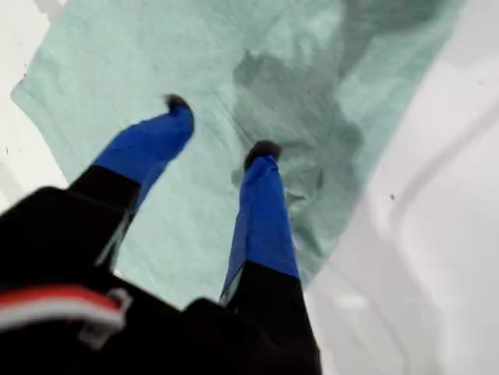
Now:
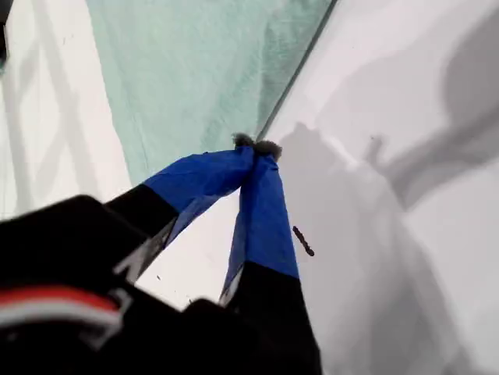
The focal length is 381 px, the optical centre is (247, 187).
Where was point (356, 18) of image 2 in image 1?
[358, 236]
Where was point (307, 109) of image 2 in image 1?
[328, 280]
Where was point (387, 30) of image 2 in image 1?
[380, 248]
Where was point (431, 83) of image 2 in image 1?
[412, 284]
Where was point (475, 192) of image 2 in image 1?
[442, 341]
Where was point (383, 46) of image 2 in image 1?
[379, 256]
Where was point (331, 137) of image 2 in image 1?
[348, 299]
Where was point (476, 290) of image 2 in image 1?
out of view
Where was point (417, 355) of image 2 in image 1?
out of view
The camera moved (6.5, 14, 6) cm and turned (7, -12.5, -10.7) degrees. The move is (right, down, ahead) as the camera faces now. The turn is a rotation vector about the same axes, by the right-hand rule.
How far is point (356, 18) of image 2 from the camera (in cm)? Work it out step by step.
Match in image 1: (358, 236)
Lens distortion: small
Corrected for the turn = (358, 236) rotated by (-7, 12.5, 10.7) degrees = (443, 322)
Shift in y = 322 − 18 = 304 px
Pixels from centre = 322 − 187 = 135 px
Depth = (focal length × move down − pixels from centre × move ahead) / shift = (381 × 14 − 135 × 6) / 304 = (5334 − 810) / 304 = 4524 / 304 = 14.9 cm
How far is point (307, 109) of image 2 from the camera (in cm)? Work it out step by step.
Match in image 1: (328, 280)
Lens distortion: small
Corrected for the turn = (328, 280) rotated by (-7, 12.5, 10.7) degrees = (400, 363)
Shift in y = 363 − 109 = 254 px
Pixels from centre = 363 − 187 = 176 px
Depth = (focal length × move down − pixels from centre × move ahead) / shift = (381 × 14 − 176 × 6) / 254 = (5334 − 1056) / 254 = 4278 / 254 = 16.8 cm
